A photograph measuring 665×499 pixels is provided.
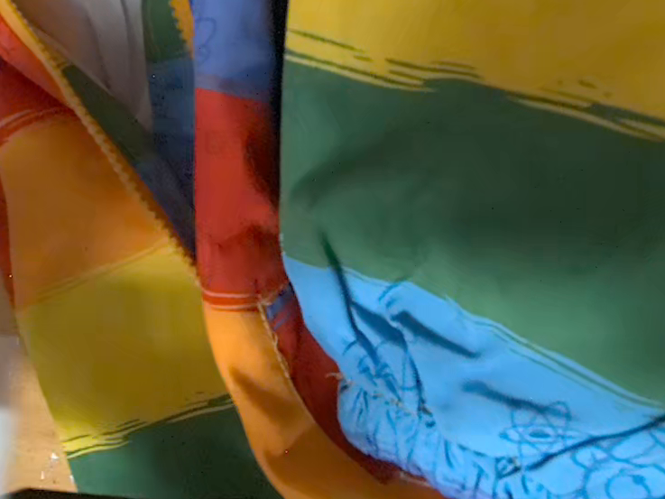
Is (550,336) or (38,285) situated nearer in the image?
(550,336)

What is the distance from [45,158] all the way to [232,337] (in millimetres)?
113

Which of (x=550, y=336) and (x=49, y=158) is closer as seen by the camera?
(x=550, y=336)

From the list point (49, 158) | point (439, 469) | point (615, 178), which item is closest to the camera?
point (615, 178)

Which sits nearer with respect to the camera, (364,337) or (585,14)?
(585,14)

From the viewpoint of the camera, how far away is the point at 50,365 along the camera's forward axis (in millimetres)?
244

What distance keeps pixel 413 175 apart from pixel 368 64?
32 mm

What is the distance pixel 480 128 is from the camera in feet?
0.47

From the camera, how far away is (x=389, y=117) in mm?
155

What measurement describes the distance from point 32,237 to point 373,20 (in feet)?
0.53

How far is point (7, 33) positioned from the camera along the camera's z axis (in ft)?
0.70

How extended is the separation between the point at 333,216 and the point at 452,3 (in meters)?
0.06

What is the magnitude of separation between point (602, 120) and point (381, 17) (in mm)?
62

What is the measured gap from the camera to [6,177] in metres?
0.23

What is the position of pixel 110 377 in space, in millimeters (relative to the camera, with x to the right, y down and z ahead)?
(-87, 47, 235)

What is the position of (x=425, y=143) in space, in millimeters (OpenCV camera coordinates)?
(23, -25, 149)

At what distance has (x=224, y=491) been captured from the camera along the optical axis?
0.22m

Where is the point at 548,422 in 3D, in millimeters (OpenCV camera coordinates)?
(48, 36, 138)

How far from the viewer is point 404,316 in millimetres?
153

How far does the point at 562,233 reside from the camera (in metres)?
0.13

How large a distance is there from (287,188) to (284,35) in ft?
0.14

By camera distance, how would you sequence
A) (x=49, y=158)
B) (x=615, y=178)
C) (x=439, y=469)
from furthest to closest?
(x=49, y=158) → (x=439, y=469) → (x=615, y=178)

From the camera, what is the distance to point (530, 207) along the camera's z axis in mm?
137
